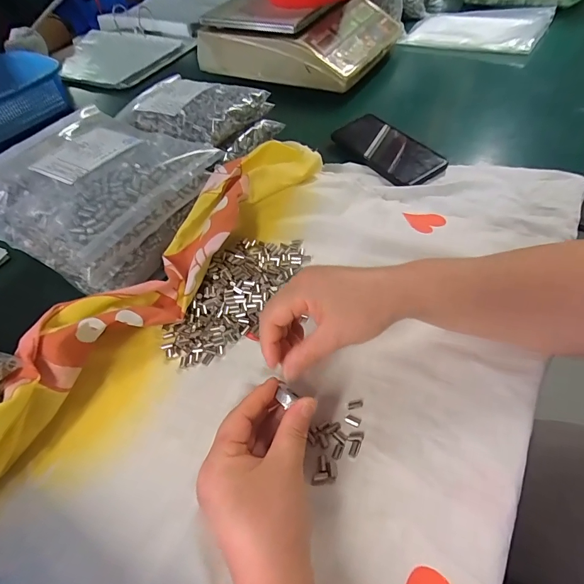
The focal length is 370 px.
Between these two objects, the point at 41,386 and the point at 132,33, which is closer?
the point at 41,386

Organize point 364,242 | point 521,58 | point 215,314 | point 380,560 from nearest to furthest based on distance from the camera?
point 380,560, point 215,314, point 364,242, point 521,58

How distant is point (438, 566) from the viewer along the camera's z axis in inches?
9.10

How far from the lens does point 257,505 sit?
0.674 feet

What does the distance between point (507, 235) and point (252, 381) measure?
0.312m

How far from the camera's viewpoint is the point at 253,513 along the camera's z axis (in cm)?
20.2

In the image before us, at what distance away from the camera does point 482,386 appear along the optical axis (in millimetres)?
298

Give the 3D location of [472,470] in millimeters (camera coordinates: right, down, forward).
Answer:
(130, 128, 262)

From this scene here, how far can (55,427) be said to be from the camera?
316mm

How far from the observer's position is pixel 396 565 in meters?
0.234

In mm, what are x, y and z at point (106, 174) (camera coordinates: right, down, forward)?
(-181, -115, 357)

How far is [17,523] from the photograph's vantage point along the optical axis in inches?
10.63

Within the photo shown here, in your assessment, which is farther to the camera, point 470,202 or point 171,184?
point 470,202

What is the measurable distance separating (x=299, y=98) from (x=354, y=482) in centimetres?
62.0

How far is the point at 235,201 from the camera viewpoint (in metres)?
0.389

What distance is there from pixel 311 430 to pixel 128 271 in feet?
0.805

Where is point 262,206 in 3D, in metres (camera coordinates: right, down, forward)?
(-0.035, -0.100, 0.427)

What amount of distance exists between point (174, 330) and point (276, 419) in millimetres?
148

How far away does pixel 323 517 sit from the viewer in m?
0.252

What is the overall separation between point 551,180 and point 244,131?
0.388 meters

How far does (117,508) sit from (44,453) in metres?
0.088

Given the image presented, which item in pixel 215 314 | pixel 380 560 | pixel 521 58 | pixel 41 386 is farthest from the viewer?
pixel 521 58

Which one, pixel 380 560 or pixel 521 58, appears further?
pixel 521 58
